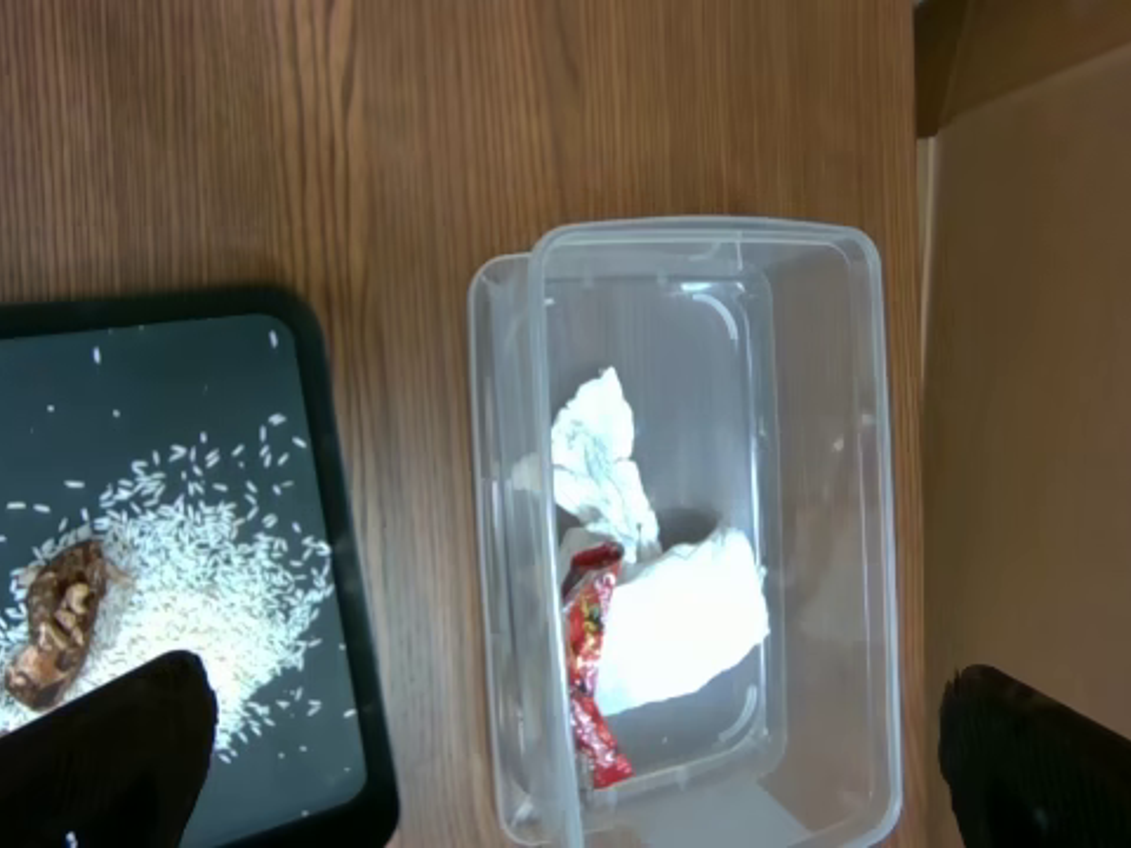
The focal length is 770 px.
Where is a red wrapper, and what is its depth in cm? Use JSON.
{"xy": [597, 564], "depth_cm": 37.9}
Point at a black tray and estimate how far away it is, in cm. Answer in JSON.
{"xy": [199, 340], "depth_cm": 35.2}
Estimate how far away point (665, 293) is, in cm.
45.0
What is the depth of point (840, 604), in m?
0.431
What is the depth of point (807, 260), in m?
0.417
